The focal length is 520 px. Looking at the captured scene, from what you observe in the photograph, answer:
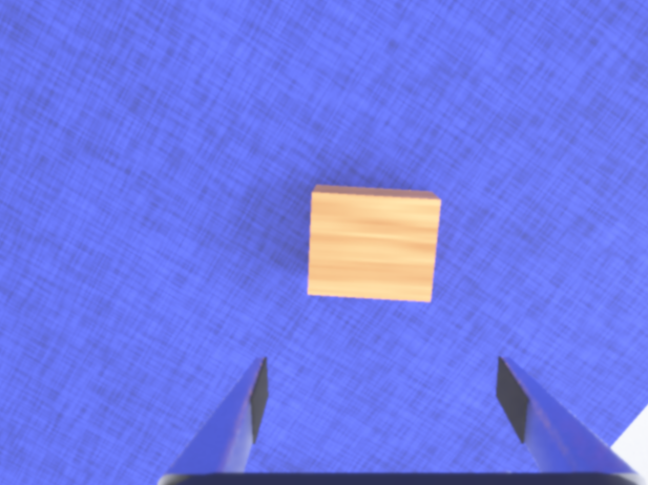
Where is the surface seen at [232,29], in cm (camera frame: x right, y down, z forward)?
(-4.3, -10.0, 24.6)

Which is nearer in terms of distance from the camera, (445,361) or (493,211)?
(493,211)

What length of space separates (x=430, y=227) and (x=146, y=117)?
5.82 inches

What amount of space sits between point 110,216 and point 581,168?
23.8 centimetres

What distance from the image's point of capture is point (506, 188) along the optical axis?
0.837 feet

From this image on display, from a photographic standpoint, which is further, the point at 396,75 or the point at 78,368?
the point at 78,368

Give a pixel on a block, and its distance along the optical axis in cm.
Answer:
(373, 243), 23.7 cm

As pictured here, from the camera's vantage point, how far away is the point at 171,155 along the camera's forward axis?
0.857 ft

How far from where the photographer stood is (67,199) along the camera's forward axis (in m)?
0.270

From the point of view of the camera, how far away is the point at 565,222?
0.257 metres

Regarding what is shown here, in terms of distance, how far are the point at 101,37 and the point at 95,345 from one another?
6.30 inches

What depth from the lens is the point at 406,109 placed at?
0.249 meters

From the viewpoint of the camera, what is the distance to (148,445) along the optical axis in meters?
0.301

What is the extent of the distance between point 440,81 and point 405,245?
81 mm

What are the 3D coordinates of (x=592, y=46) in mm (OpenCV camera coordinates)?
(126, -91, 238)

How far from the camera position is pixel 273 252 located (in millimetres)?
270

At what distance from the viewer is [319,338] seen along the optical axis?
0.279m
